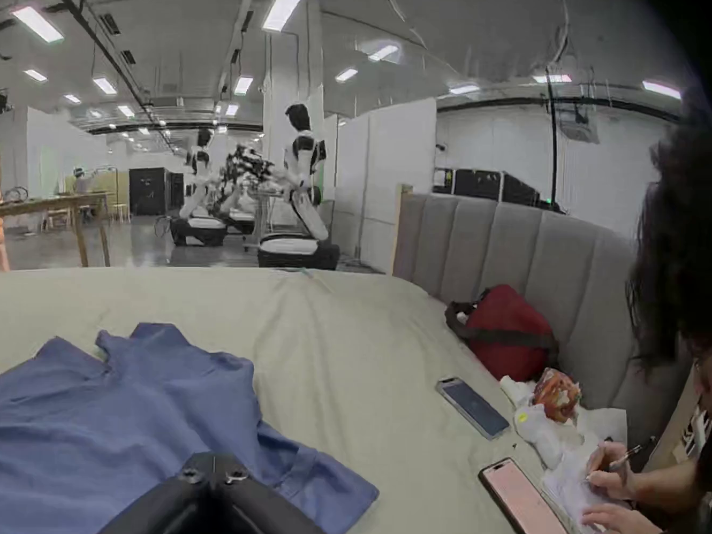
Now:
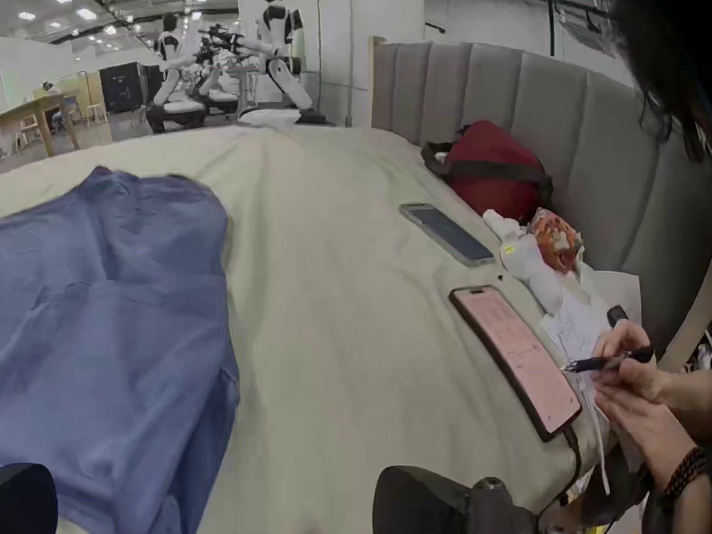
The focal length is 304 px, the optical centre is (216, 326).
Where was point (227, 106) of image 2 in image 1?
[244, 226]
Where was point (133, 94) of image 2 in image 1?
[157, 200]
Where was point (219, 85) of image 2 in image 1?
[239, 204]
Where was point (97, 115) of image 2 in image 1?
[122, 214]
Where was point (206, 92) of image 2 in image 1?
[227, 210]
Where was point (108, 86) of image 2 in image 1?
[135, 187]
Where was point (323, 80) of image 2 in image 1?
[337, 208]
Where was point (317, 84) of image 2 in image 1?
[331, 211]
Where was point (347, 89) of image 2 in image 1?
[359, 218]
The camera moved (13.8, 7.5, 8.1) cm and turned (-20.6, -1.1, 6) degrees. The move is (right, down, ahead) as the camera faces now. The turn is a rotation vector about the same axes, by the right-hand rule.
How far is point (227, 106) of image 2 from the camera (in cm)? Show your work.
Same point in image 1: (244, 226)
Lens distortion: too large to triangulate
Depth by eye ≈ 377.5 cm
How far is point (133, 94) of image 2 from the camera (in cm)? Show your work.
Same point in image 1: (157, 200)
Lens distortion: too large to triangulate
Depth by eye ≈ 595.5 cm
